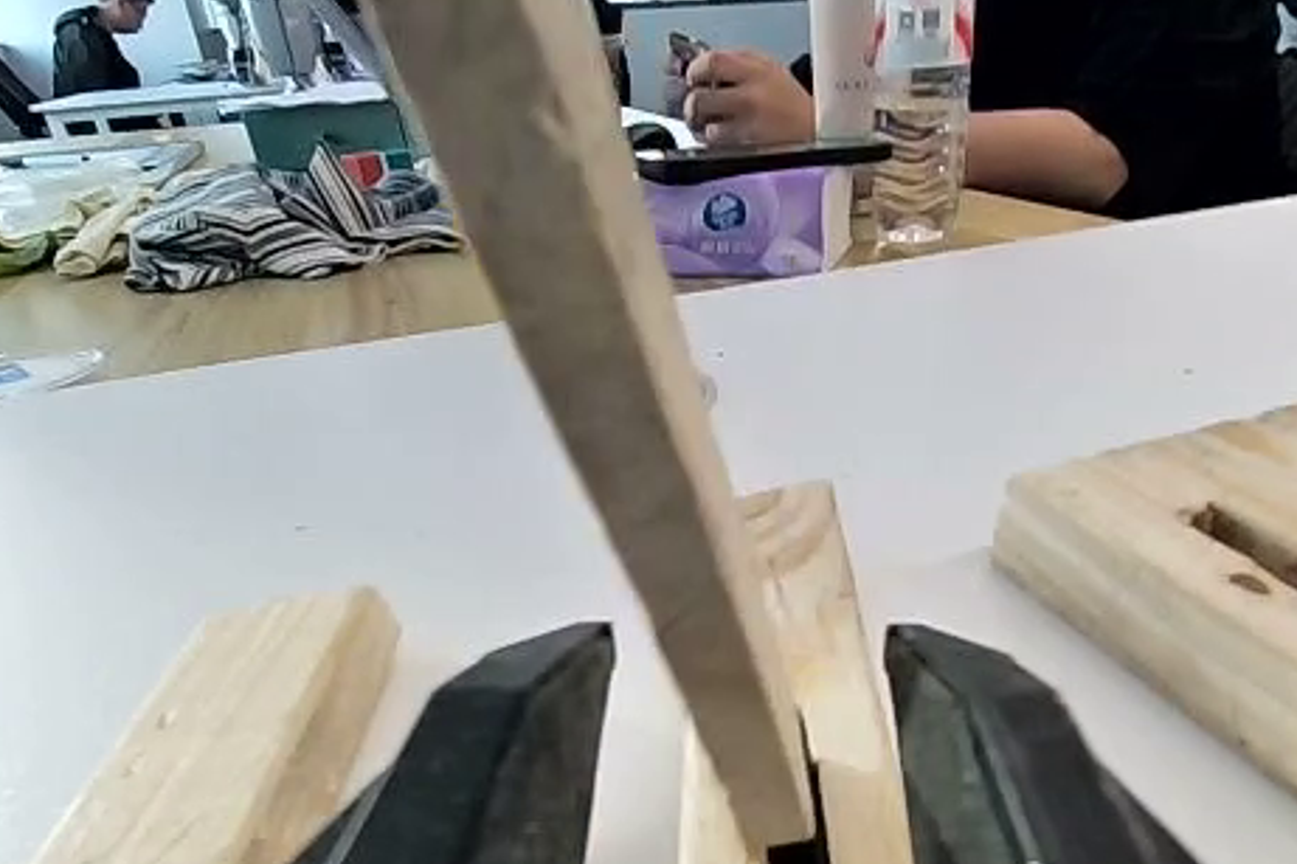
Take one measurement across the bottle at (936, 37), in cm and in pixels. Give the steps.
Real span ≈ 6.1 cm
Edges: (876, 34), (971, 39)
Span in pixels = √((971 - 876)² + (39 - 34)²) = 95 px
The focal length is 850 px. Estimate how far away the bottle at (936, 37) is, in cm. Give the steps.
Distance from the camera = focal length × real span / span in pixels = 850 × 6.1 / 95 = 54.6 cm
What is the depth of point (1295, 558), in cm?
17.4
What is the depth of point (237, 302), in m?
0.526
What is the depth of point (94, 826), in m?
0.140
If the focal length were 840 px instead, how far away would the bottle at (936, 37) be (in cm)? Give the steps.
Distance from the camera = focal length × real span / span in pixels = 840 × 6.1 / 95 = 53.9 cm
